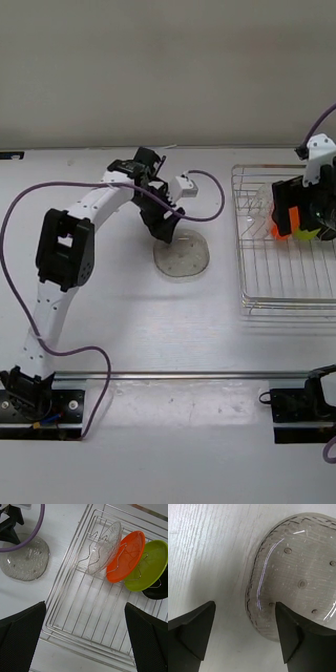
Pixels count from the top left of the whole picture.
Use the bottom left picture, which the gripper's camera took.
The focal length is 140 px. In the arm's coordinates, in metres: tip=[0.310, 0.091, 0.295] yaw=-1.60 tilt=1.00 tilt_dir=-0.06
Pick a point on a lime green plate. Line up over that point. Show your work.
Lime green plate: pixel (150, 567)
Where the gripper would land: (83, 605)
Gap right in the picture ≈ 0.167 m
Gap up in the picture ≈ 0.098 m
Picture right, in the arm's axes = (cos(yaw), sin(yaw)) = (cos(-1.60), sin(-1.60)) = (-0.029, -1.000)
Picture up, in the arm's axes = (-sin(yaw), cos(yaw)) = (1.000, -0.029)
Move = gap right · picture right + gap up · picture up = 0.167 · (-0.029, -1.000) + 0.098 · (1.000, -0.029) = (0.093, -0.170) m
New position = tip + move = (0.310, 0.091) + (0.093, -0.170) = (0.403, -0.079) m
Distance to move = √(0.093² + (-0.170)²) = 0.194 m
Lined up to begin with (within 0.02 m)? 0.194 ≥ 0.02, so no
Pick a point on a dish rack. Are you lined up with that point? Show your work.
Dish rack: pixel (80, 642)
Where the gripper would land: (83, 605)
Gap right in the picture ≈ -0.006 m
Gap up in the picture ≈ -0.115 m
Picture right, in the arm's axes = (cos(yaw), sin(yaw)) = (cos(-1.60), sin(-1.60)) = (-0.029, -1.000)
Picture up, in the arm's axes = (-sin(yaw), cos(yaw)) = (1.000, -0.029)
Move = gap right · picture right + gap up · picture up = -0.006 · (-0.029, -1.000) + (-0.115) · (1.000, -0.029) = (-0.115, 0.009) m
New position = tip + move = (0.310, 0.091) + (-0.115, 0.009) = (0.195, 0.100) m
Distance to move = √((-0.115)² + 0.009²) = 0.115 m
Lined up (within 0.02 m)? 0.115 ≥ 0.02, so no
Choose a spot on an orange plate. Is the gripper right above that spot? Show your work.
Orange plate: pixel (129, 553)
Where the gripper would land: (83, 605)
Gap right in the picture ≈ 0.116 m
Gap up in the picture ≈ 0.135 m
Picture right, in the arm's axes = (cos(yaw), sin(yaw)) = (cos(-1.60), sin(-1.60)) = (-0.029, -1.000)
Picture up, in the arm's axes = (-sin(yaw), cos(yaw)) = (1.000, -0.029)
Move = gap right · picture right + gap up · picture up = 0.116 · (-0.029, -1.000) + 0.135 · (1.000, -0.029) = (0.132, -0.120) m
New position = tip + move = (0.310, 0.091) + (0.132, -0.120) = (0.442, -0.029) m
Distance to move = √(0.132² + (-0.120)²) = 0.178 m
Lined up (within 0.02 m)? 0.178 ≥ 0.02, so no
